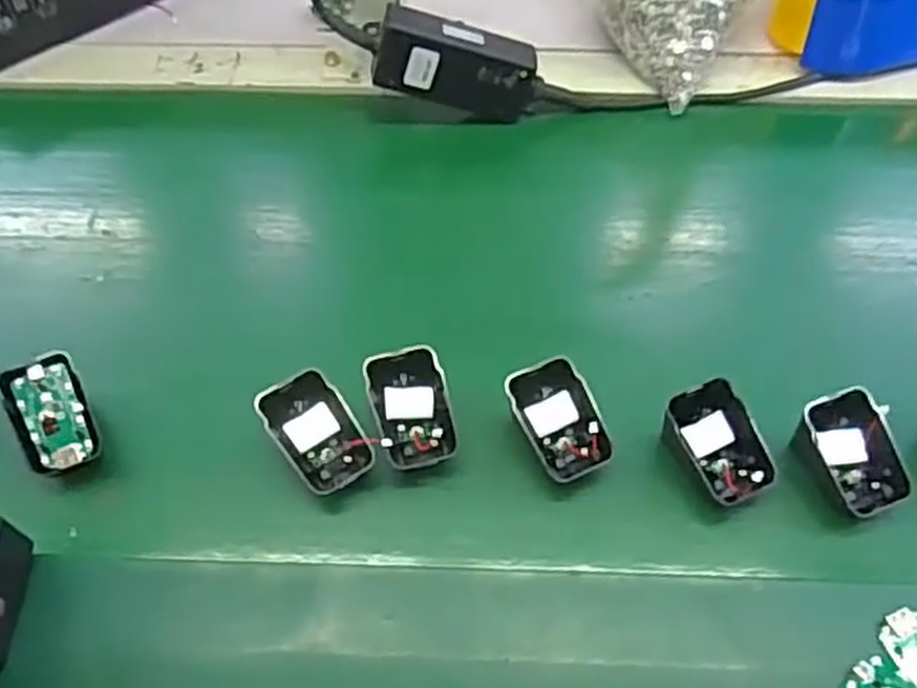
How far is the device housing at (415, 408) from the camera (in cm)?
48.8
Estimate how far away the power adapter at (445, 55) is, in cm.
61.0
